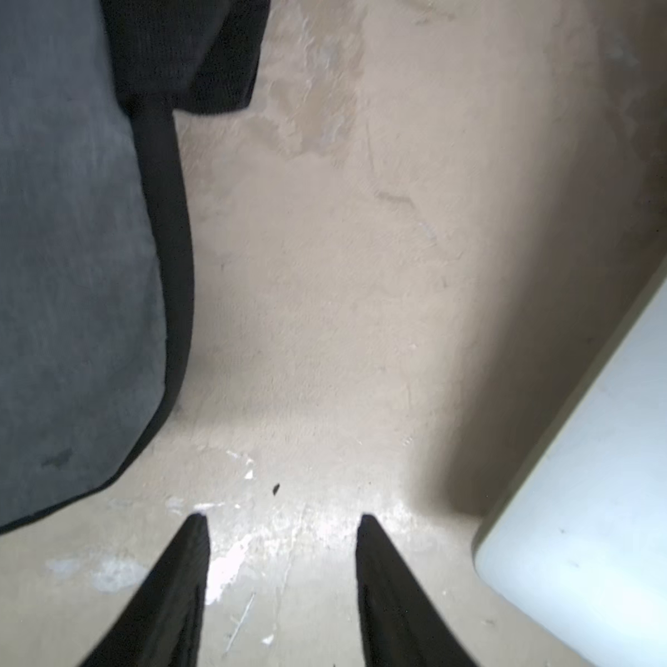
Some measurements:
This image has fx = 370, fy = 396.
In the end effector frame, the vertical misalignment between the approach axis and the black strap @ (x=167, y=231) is 5.7cm up.
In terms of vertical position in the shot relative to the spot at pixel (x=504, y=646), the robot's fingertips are further up.
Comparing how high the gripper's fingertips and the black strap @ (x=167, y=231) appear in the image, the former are lower.
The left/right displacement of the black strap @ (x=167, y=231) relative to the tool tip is 4.1cm left.
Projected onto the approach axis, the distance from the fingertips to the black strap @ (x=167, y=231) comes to 6.4cm.
